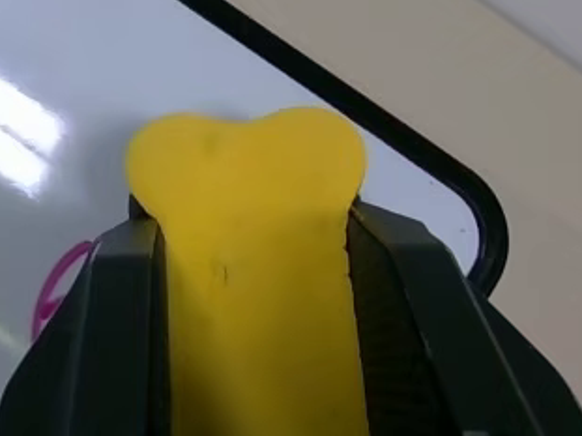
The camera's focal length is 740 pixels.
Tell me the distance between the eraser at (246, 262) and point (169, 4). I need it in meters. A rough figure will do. 0.06 meters.
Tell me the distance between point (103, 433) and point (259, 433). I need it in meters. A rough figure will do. 0.03 meters.
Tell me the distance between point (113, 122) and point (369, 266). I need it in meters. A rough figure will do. 0.05 meters.
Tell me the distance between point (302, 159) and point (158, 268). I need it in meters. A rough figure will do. 0.03 meters.
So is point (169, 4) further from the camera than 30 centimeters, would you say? No.
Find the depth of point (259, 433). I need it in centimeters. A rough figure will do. 9 centimeters.
